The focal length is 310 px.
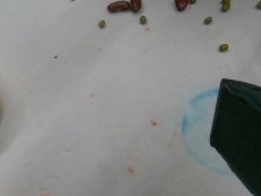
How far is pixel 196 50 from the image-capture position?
19.1cm

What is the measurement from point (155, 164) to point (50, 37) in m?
0.120

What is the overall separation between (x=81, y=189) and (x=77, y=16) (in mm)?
131

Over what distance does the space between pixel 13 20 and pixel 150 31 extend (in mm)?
109

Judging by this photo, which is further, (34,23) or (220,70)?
(34,23)

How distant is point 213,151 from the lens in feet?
0.505

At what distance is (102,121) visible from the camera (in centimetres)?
17.0

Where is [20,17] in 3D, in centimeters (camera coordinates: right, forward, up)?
(-8.6, 23.4, 6.3)

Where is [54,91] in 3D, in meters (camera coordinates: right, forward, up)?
(-0.047, 0.186, 0.004)

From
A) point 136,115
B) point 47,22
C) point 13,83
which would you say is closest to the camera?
point 136,115

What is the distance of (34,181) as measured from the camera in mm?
153

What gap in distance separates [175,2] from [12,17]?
12.4 cm

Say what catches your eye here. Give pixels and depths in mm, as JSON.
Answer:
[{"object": "blue circle", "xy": [202, 121], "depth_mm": 164}]

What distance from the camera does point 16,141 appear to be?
0.168 meters

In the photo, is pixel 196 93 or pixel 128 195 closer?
pixel 128 195

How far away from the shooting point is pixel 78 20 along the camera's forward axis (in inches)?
8.75

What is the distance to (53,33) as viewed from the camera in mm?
218

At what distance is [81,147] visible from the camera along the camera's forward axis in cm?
16.2
